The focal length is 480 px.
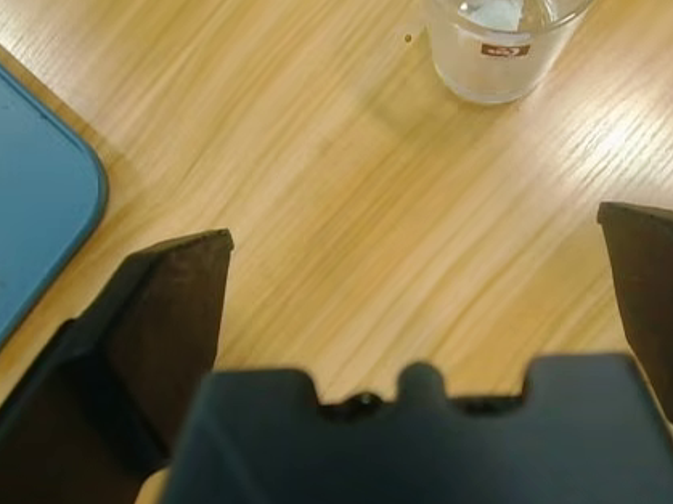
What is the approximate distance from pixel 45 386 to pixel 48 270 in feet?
0.806

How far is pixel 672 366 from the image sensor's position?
0.078m

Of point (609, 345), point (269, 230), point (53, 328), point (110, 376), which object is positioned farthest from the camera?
point (53, 328)

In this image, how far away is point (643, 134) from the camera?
0.735 ft

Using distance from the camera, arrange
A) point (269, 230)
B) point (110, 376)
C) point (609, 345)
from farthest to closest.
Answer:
point (269, 230) → point (609, 345) → point (110, 376)

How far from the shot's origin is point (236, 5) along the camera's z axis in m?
0.274

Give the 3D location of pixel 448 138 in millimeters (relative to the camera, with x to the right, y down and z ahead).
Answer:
(59, -60, 248)

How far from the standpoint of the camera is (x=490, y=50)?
0.172m

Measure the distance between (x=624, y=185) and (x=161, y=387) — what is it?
0.759 feet

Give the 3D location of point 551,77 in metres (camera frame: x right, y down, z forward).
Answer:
(0.111, -0.091, 0.235)

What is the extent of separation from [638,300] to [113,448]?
0.101 m

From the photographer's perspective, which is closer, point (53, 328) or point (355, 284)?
point (355, 284)

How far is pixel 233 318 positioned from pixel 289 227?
0.060m

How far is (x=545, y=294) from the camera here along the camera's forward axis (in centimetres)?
23.6

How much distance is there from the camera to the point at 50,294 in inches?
11.79

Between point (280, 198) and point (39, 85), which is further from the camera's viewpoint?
point (39, 85)

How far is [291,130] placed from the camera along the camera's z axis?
0.267 metres

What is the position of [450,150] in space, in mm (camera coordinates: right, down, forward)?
(60, -54, 247)

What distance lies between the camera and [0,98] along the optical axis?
0.303m

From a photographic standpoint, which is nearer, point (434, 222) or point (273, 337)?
point (434, 222)

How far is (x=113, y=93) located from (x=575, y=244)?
266 mm

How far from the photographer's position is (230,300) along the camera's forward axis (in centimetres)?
27.6

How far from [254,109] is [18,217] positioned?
14.8 centimetres
